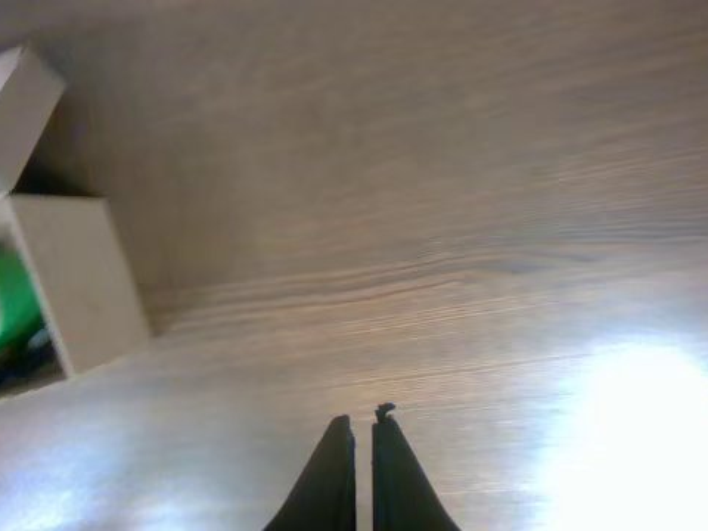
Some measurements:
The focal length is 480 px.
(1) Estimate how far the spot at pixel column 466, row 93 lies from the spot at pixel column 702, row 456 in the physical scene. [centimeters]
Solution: 34.5 cm
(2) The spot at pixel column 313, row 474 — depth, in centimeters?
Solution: 7.0 cm
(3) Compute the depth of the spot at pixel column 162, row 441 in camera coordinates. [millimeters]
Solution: 449 mm
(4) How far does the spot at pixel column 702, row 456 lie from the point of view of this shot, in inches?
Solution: 14.7 in
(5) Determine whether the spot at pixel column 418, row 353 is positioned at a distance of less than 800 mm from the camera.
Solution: yes
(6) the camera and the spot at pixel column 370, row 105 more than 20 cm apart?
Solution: yes
